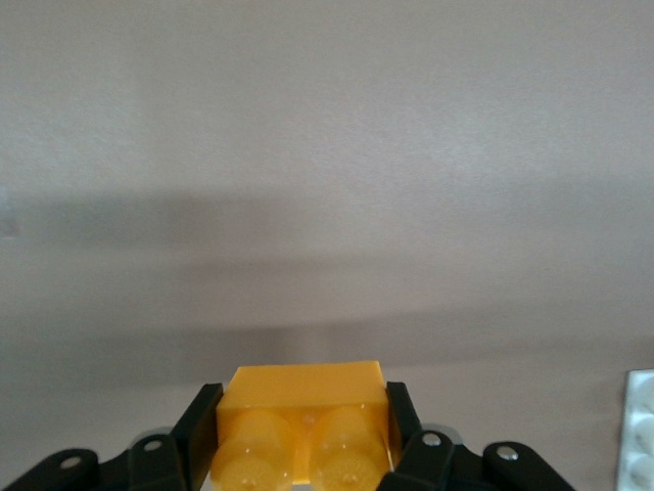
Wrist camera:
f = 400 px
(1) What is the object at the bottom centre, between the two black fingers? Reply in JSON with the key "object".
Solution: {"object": "toy building brick"}
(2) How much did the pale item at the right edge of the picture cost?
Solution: The photo can't show what it cost.
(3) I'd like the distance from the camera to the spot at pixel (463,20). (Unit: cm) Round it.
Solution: roughly 23 cm
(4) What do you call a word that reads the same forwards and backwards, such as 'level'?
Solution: A palindrome
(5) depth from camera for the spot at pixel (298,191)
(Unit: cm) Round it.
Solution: roughly 23 cm
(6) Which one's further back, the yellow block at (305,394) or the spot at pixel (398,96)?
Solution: the spot at pixel (398,96)
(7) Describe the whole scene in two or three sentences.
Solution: A black two-fingered gripper holds a glossy yellow-orange toy brick with rounded studs over a plain greyish surface. Soft shadows stretch across the surface, and part of a pale bluish studded piece shows at the right edge.
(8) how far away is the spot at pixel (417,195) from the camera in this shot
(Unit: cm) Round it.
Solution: roughly 24 cm
